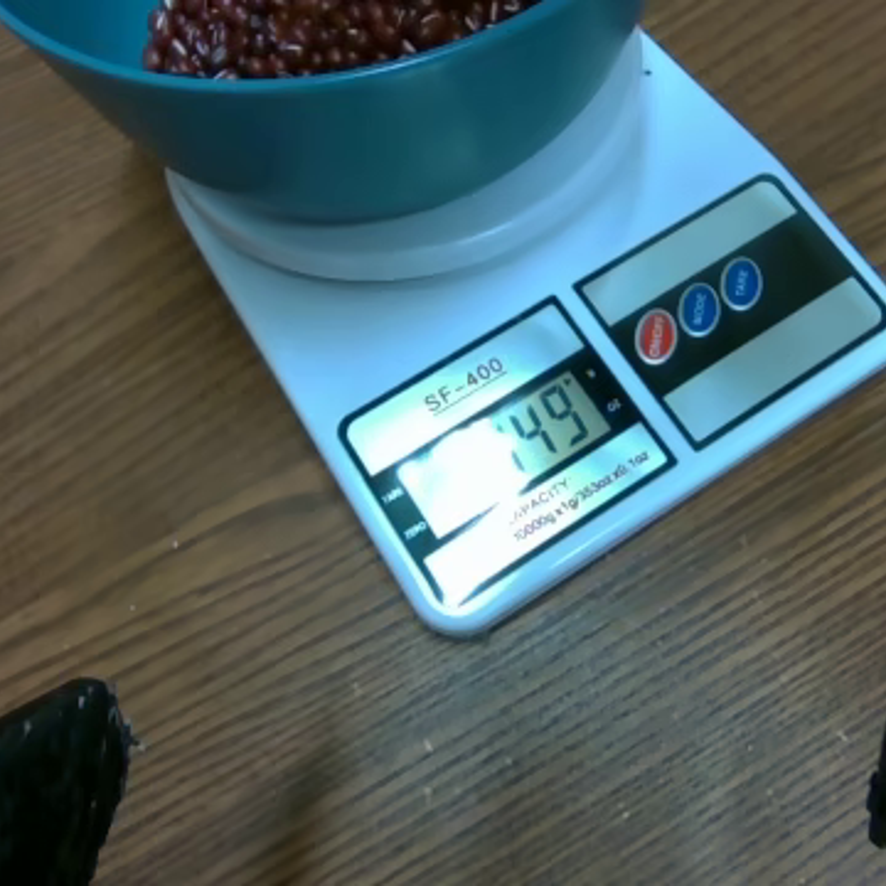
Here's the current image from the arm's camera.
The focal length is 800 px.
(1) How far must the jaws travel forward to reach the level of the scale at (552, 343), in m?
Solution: ~0.131 m
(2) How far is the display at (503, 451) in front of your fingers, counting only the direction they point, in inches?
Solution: ~4.3 in
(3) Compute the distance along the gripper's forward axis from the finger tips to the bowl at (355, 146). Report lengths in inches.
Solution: ~3.9 in
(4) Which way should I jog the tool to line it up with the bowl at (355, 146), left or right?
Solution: left
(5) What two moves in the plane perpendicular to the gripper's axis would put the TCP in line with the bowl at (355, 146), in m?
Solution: 0.032 m to the left, then 0.056 m up
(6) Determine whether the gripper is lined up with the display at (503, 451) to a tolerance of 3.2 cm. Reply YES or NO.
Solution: YES
